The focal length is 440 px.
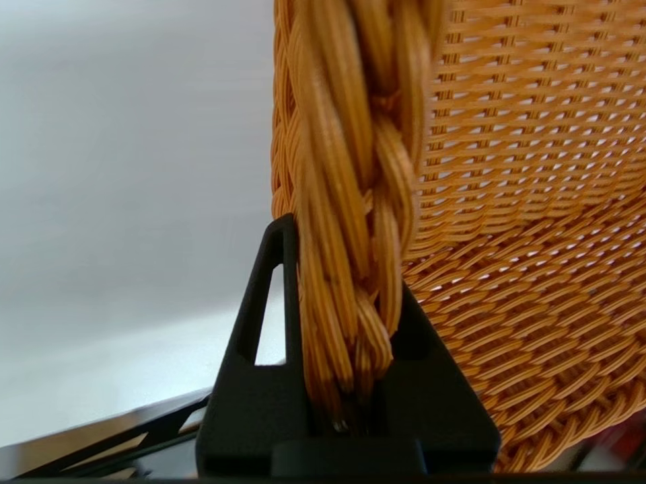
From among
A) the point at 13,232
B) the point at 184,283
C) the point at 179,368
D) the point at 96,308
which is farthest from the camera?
the point at 179,368

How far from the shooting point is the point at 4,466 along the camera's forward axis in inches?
9.81

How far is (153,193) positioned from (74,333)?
3.69 inches

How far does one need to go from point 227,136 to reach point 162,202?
0.163 feet

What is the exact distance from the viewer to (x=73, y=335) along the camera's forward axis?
23.4 centimetres

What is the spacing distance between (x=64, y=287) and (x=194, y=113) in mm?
115

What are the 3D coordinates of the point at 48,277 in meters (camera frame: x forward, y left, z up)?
(0.213, 0.143, -0.019)

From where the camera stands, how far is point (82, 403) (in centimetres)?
25.6

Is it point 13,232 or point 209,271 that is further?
point 209,271

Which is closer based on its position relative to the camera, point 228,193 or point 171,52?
point 171,52

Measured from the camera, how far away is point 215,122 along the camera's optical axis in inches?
8.74

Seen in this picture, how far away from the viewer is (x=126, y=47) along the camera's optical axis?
18.7 cm

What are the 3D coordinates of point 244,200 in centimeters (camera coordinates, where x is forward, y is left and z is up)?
(25.0, 4.6, 2.4)

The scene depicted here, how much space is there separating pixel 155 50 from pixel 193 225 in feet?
0.30

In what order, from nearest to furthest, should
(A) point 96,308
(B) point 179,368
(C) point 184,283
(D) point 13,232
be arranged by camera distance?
(D) point 13,232 → (A) point 96,308 → (C) point 184,283 → (B) point 179,368

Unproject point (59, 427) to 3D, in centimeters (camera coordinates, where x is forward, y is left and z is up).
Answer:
(25.5, 16.4, -11.6)

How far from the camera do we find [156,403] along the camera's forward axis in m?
0.28

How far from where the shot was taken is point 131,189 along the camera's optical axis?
0.21m

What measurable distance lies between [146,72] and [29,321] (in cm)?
14.4

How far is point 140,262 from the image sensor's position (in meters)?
0.23

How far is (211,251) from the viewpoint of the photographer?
0.834ft

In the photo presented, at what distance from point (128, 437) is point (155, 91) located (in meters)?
0.23

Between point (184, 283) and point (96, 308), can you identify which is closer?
point (96, 308)
